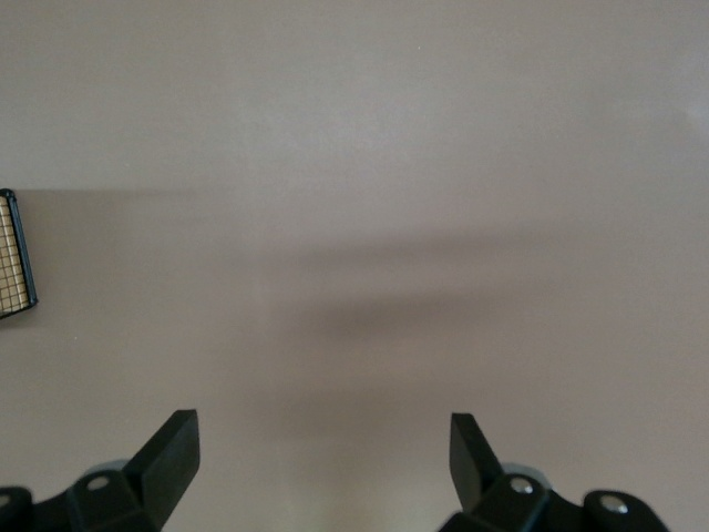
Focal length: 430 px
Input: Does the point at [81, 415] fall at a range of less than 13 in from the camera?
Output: no
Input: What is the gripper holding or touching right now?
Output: Nothing
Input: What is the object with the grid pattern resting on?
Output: It is resting on a plain, pale, slightly shiny surface.
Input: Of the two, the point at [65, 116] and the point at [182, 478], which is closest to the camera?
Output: Going with the point at [182, 478].
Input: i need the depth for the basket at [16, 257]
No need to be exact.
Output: 22 in.
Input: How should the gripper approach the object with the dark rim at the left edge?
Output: Move left to bring more of it into view first, then grip it gently by its rim.
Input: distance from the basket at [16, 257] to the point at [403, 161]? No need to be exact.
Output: It comes to 21 in.
